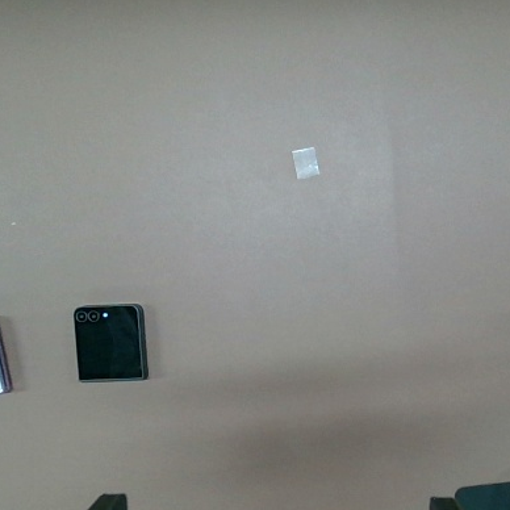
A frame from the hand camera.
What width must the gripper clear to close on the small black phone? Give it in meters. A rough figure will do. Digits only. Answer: 0.08
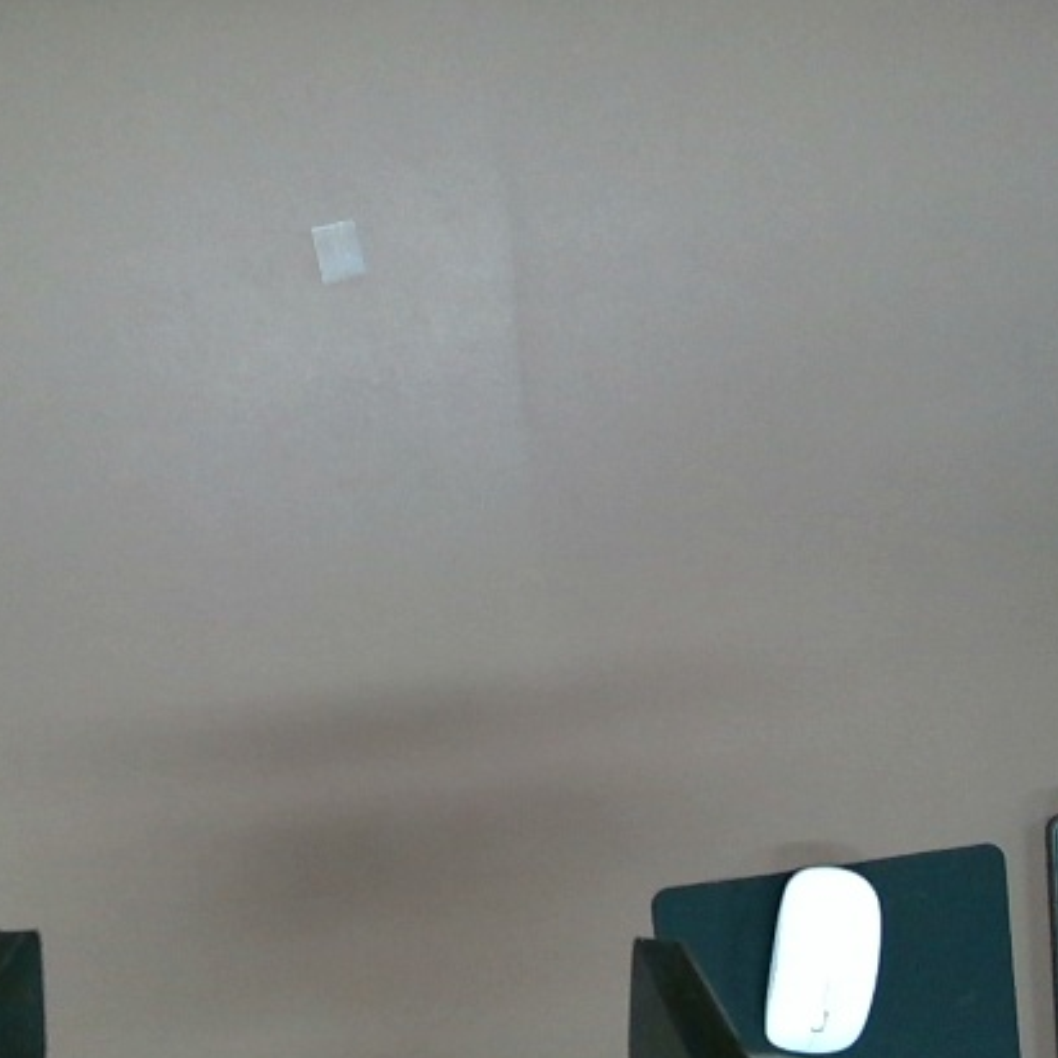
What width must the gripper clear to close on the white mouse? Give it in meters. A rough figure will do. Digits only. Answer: 0.06
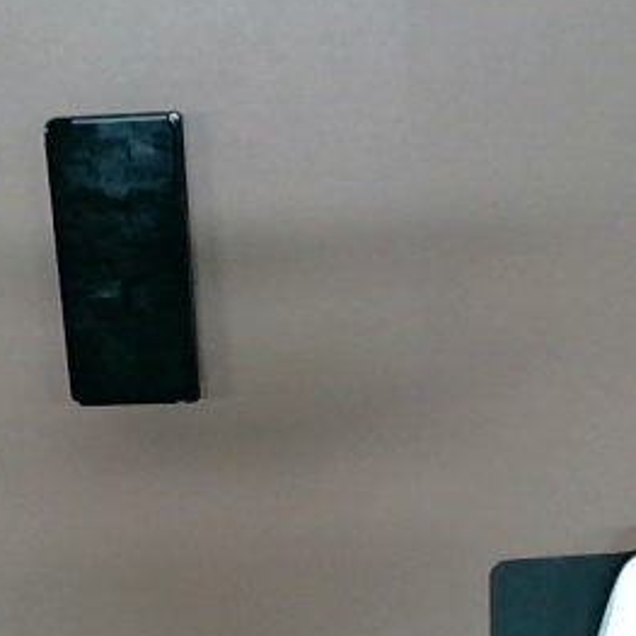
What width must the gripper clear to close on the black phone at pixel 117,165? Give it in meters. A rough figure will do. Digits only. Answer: 0.07
